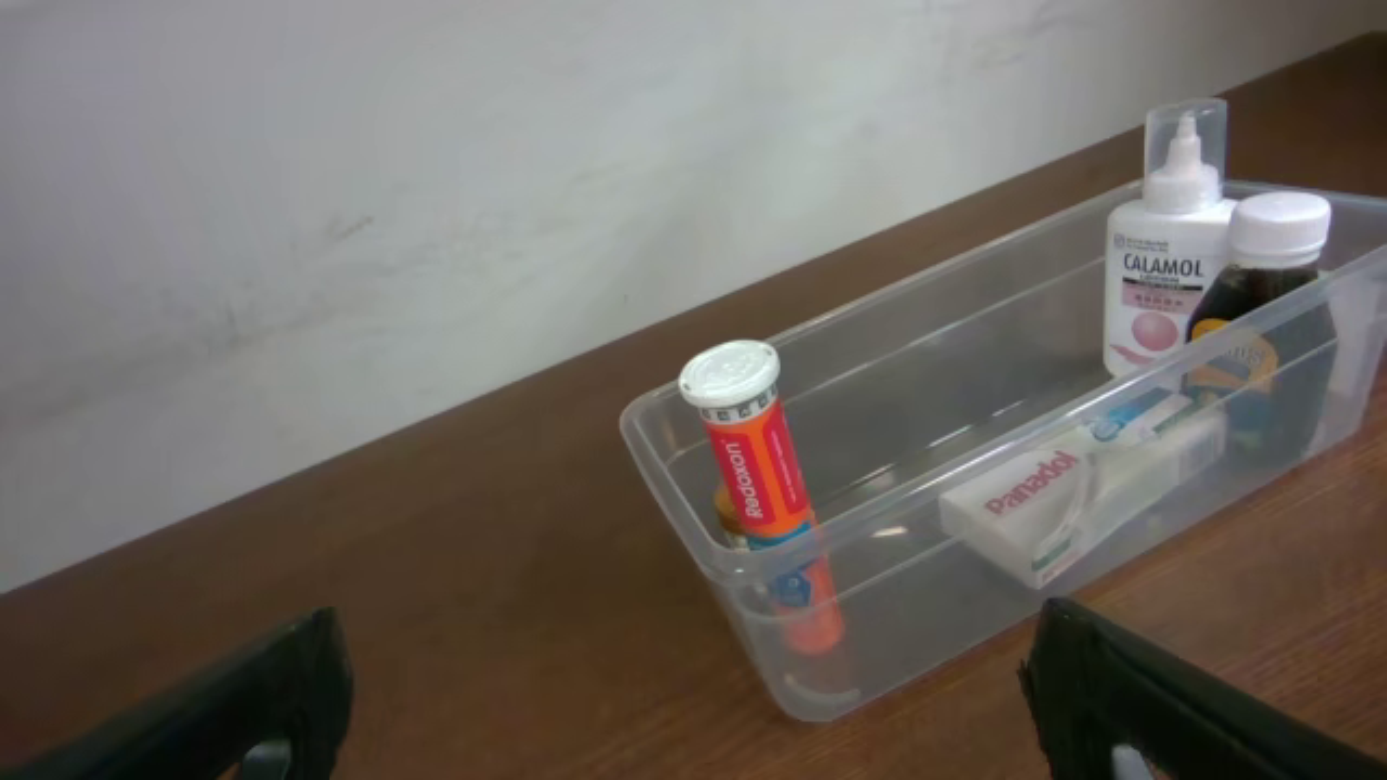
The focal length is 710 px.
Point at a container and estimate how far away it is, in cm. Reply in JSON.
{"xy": [941, 375], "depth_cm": 36.4}
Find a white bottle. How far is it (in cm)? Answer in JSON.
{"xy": [1167, 228], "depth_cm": 32.6}
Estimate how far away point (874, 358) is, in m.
0.347
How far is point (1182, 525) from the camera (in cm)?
29.5
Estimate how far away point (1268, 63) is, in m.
0.766
